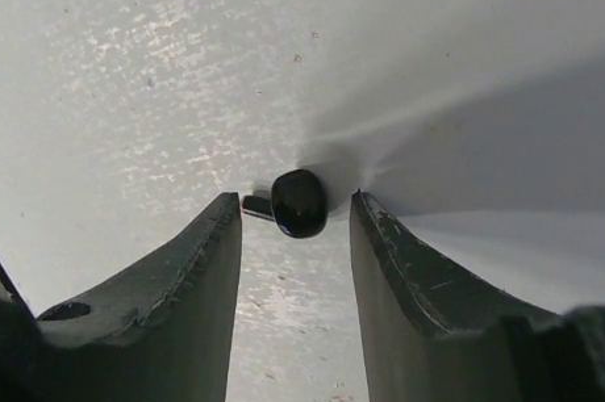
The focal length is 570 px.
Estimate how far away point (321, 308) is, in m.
0.178
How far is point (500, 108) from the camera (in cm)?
11.9
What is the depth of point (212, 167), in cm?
17.4
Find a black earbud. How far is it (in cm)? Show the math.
Pixel: (295, 206)
Edge pixels: (284, 174), (284, 233)
Apparent span = 233 - 174 = 59 px
Actual span: about 1.7 cm
Distance from the camera = focal length * actual span / apparent span = 570 * 1.7 / 59 = 16.4 cm
